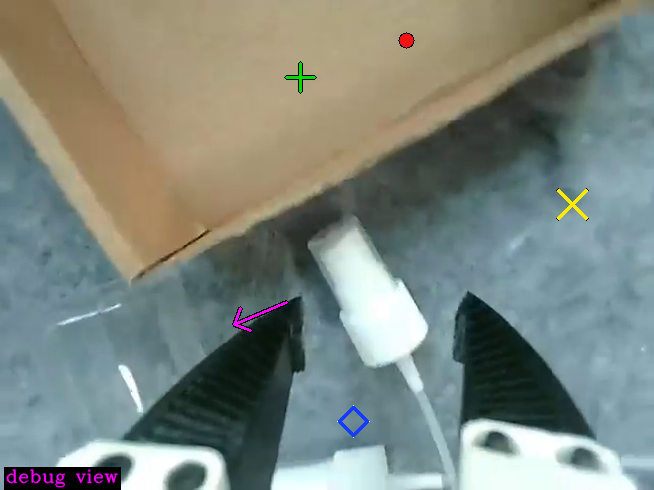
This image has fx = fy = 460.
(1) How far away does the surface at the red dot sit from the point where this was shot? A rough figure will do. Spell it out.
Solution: thirteen centimetres
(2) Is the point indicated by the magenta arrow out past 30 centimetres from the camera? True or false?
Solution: false
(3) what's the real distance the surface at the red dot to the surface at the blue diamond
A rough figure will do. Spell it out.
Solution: twelve centimetres
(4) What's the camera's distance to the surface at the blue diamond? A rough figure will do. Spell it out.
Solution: sixteen centimetres
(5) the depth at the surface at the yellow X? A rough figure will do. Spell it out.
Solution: fourteen centimetres
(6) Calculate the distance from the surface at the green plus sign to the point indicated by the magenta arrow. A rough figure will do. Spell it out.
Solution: eight centimetres
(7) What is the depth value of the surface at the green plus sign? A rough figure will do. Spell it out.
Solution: fourteen centimetres
